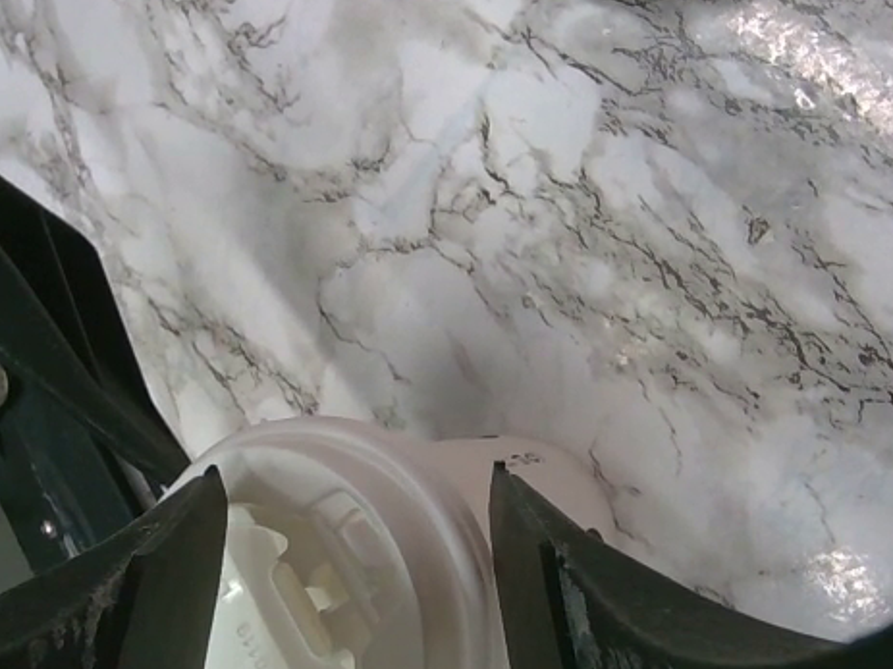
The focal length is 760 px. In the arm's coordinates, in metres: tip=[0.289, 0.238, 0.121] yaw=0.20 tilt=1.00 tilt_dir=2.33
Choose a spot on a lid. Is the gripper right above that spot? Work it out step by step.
Lid: at (342, 641)
Where the gripper would land: (356, 491)
Error right in the image ≈ 0.003 m
Error up in the image ≈ -0.027 m
Image right, in the arm's axes = (cos(yaw), sin(yaw)) = (cos(0.20), sin(0.20)) = (0.980, 0.199)
Image up, in the arm's axes = (-sin(yaw), cos(yaw)) = (-0.199, 0.980)
Move = error right × image right + error up × image up = 0.003 × (0.980, 0.199) + (-0.027) × (-0.199, 0.980) = (0.008, -0.026) m
Target = tip + move = (0.289, 0.238) + (0.008, -0.026) = (0.297, 0.212) m
Distance to move = √(0.008² + (-0.026)²) = 0.027 m
Lined up (within 0.02 m)? 0.027 ≥ 0.02, so no
